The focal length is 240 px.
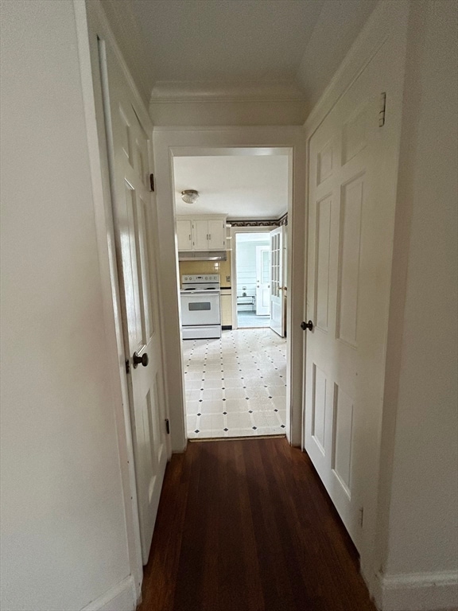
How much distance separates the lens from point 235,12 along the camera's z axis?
94cm

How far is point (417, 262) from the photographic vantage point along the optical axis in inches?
29.5

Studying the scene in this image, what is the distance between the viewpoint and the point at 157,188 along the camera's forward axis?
4.79 feet

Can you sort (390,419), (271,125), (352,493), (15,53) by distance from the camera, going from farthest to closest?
(271,125)
(352,493)
(390,419)
(15,53)

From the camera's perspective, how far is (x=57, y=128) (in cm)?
65

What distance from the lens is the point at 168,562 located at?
1057mm

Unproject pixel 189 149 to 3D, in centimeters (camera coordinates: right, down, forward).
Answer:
(-24, -94, 145)

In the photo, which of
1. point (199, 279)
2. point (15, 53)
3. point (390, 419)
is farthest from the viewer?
point (199, 279)

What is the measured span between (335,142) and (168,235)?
1.01 meters

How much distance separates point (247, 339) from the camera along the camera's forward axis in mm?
4402

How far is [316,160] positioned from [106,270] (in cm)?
127

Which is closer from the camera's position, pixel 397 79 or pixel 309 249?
pixel 397 79

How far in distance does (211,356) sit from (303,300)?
2.28m

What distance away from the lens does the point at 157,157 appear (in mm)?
1428

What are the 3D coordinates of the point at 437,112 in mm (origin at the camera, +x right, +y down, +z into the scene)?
(606, -560, 695)

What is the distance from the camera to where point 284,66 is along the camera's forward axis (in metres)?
1.21

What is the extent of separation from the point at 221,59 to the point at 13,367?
1549 millimetres

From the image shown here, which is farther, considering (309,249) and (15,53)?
(309,249)

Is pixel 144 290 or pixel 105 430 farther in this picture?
pixel 144 290

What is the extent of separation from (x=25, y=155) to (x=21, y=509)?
3.22ft

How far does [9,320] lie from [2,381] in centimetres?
17

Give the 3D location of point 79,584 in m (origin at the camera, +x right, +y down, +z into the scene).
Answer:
(-0.49, 0.92, 0.79)

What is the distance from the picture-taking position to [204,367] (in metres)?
3.17
